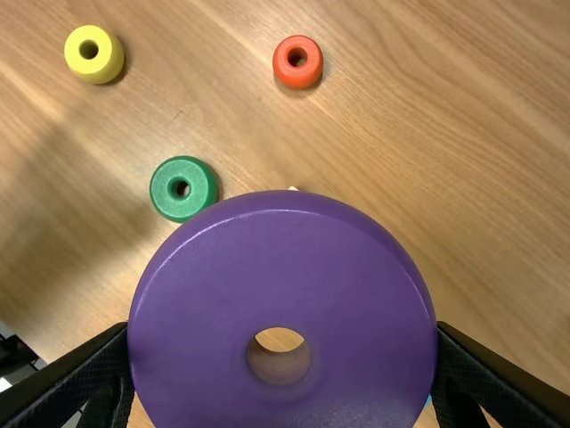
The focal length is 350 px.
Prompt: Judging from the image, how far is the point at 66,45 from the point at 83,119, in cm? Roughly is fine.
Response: Somewhere around 6 cm.

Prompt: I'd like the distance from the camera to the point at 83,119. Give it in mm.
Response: Looks like 318 mm.

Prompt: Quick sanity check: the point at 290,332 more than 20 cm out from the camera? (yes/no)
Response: Yes

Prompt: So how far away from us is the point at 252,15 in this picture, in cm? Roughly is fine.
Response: Estimated at 31 cm.

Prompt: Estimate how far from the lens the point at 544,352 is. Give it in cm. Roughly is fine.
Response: Maybe 30 cm.

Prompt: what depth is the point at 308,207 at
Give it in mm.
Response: It's roughly 75 mm from the lens.

